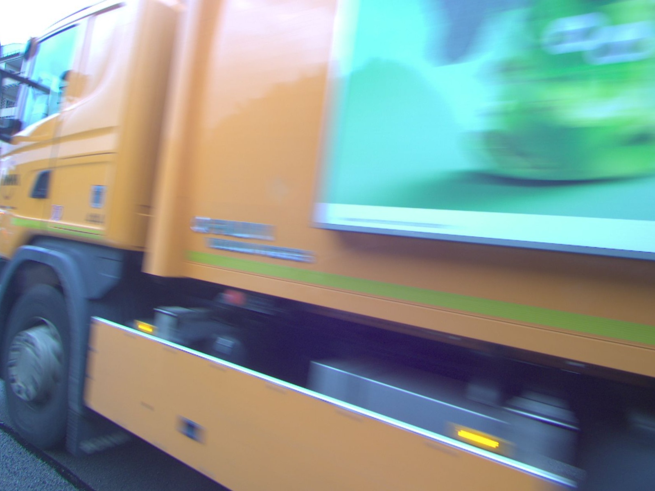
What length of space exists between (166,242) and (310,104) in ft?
3.76

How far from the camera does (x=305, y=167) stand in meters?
1.58

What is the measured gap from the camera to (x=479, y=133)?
118 centimetres

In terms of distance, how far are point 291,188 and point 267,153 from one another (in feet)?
0.65

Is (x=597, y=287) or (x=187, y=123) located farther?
(x=187, y=123)

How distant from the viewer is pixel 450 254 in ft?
4.57

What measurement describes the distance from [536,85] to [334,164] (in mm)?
662

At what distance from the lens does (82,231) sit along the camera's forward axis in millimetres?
2460

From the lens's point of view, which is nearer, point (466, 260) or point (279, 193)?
point (466, 260)

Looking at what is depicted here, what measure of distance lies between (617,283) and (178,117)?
209cm

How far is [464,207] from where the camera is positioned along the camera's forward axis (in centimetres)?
133

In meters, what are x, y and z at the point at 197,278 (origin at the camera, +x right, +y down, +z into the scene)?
(-0.84, 0.20, 2.63)

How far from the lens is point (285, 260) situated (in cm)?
171

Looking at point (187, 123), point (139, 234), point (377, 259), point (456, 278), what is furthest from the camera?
point (187, 123)

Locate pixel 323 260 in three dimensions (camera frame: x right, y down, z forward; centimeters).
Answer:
(-1, 5, 151)

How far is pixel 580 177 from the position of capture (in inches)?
39.4

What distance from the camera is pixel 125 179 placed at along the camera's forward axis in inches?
92.6

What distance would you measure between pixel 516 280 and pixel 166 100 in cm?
202

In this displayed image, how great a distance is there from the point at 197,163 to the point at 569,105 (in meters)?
1.85

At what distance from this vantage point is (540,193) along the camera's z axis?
122 cm

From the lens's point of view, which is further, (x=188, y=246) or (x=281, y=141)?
(x=188, y=246)

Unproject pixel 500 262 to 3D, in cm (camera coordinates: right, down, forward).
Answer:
(48, 5, 110)

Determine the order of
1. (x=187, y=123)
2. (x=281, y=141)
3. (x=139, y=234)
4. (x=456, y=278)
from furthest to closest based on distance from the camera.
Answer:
(x=187, y=123)
(x=139, y=234)
(x=281, y=141)
(x=456, y=278)
